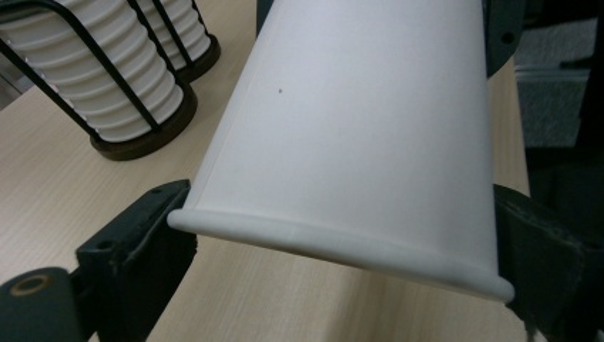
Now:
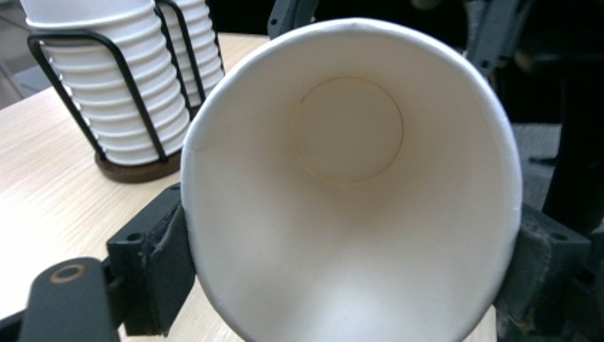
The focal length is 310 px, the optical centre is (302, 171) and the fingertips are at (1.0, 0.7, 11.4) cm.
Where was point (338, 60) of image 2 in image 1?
out of view
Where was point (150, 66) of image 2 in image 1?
[113, 27]
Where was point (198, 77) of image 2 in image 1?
[176, 36]
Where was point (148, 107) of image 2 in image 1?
[124, 75]
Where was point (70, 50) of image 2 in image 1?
[21, 24]
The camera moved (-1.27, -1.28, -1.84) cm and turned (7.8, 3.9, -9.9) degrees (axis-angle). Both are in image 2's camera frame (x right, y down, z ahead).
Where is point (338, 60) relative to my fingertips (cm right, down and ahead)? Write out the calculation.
Same point in image 1: out of view, so can't triangulate
Estimated depth ~ 7.9 cm
Right of the camera = (x - centre x) * depth / focal length = (338 - 302) * 7.9 / 310 = 0.9 cm
Down from the camera = (y - centre y) * depth / focal length = (60 - 171) * 7.9 / 310 = -2.8 cm
From the fingertips = (right, down, depth) - fingertips = (0.9, -2.8, 7.9) - (1.0, 0.7, 11.4) = (-0.1, -3.5, -3.5) cm
Would closing now pinch that exact spot? no
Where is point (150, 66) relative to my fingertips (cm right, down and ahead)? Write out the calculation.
Same point in image 1: (113, 27)
Lens distortion: small
Corrected for the turn = (113, 27) rotated by (-7.8, -3.9, 9.9) degrees = (119, 40)
Disparity in x = 119 - 150 = -31 px
Pixels from centre = 119 - 302 = -183 px
Depth = (focal length * move right - pixels from centre * move ahead) / disparity = (310 * (-1.27) - (-183) * (-1.84)) / (-31) = (-393.7 - 336.72) / (-31) = -730.42 / (-31) = 23.6 cm
Right of the camera ~ -11.7 cm
Down from the camera ~ -8.1 cm
From the fingertips = (right, down, depth) - fingertips = (-11.7, -8.1, 23.6) - (1.0, 0.7, 11.4) = (-12.7, -8.8, 12.2) cm
Would closing now pinch that exact spot? no
